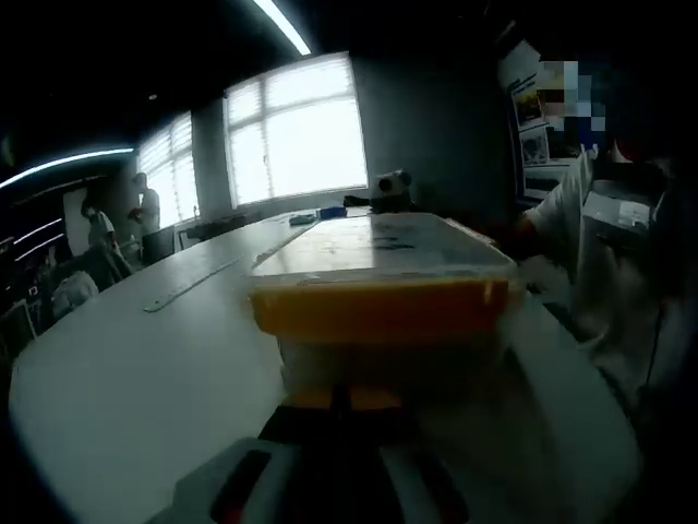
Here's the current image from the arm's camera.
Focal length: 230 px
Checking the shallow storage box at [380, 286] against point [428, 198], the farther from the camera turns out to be point [428, 198].
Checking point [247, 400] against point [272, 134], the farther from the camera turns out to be point [272, 134].
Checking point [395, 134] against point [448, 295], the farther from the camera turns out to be point [395, 134].
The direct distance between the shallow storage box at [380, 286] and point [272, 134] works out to 3.02 m.
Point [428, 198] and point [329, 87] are 1.74 m apart.
